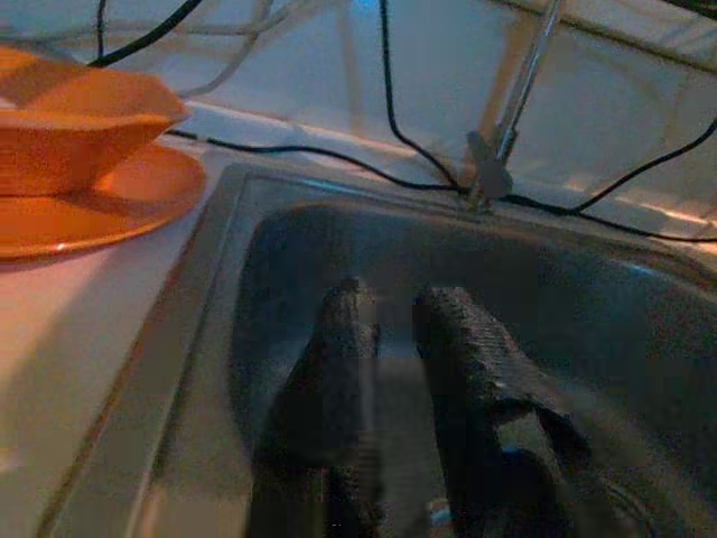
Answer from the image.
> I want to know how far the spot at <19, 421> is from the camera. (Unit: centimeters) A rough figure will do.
It's 14cm away.
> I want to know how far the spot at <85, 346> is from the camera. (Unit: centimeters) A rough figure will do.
It's 17cm away.
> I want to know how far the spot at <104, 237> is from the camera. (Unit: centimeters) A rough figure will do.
It's 23cm away.
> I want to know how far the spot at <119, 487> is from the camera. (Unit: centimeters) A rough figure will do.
It's 12cm away.
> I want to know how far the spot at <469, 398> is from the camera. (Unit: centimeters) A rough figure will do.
It's 6cm away.
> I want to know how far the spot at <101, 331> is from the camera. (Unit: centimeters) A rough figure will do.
It's 18cm away.
